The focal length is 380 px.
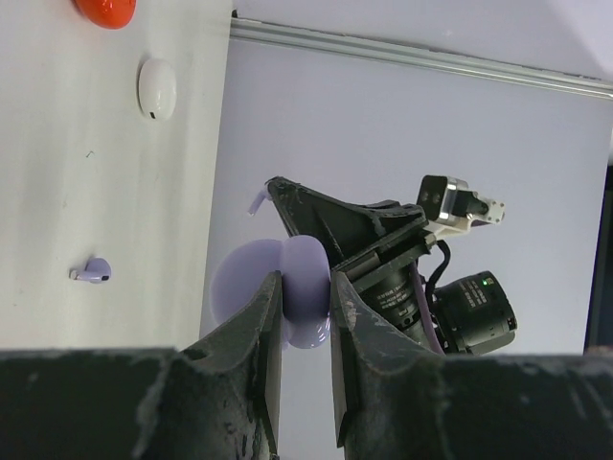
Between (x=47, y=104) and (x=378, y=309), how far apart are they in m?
0.25

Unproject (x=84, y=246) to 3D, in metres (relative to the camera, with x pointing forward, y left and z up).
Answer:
(0.227, 0.140, -0.011)

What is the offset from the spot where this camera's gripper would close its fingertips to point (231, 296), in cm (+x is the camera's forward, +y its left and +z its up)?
(0.6, 3.1, -0.9)

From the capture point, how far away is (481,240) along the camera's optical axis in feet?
2.78

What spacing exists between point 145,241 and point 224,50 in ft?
1.56

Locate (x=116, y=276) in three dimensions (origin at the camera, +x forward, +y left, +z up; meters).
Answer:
(0.283, 0.149, -0.036)

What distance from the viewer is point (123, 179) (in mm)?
277

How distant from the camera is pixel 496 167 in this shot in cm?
84.8

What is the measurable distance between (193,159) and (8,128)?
369 mm

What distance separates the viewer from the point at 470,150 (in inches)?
33.10

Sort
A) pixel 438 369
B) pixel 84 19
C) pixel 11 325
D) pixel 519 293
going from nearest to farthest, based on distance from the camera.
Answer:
pixel 438 369
pixel 11 325
pixel 84 19
pixel 519 293

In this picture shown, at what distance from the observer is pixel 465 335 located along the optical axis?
12.26 inches

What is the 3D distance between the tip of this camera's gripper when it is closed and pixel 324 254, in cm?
1.2

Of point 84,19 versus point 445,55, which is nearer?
point 84,19

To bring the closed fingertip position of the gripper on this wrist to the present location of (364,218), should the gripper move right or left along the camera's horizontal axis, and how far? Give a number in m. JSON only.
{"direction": "right", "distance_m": 0.043}

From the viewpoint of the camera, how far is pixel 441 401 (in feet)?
0.10

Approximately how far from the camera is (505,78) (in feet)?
2.73

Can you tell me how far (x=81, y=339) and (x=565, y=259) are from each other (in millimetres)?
977

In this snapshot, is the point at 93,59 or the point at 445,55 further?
the point at 445,55

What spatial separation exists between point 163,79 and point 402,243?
0.23 metres

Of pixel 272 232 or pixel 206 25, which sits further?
pixel 272 232

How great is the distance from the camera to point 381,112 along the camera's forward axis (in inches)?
32.17

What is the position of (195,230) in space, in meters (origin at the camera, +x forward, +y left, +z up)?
(0.588, 0.183, -0.002)

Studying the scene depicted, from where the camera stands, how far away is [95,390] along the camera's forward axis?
0.106ft

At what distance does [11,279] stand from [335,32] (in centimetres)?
78.4

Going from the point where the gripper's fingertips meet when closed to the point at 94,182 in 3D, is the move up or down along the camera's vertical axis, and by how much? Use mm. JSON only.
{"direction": "up", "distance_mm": 48}

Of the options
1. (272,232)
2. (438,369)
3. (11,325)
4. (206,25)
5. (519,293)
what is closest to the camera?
(438,369)
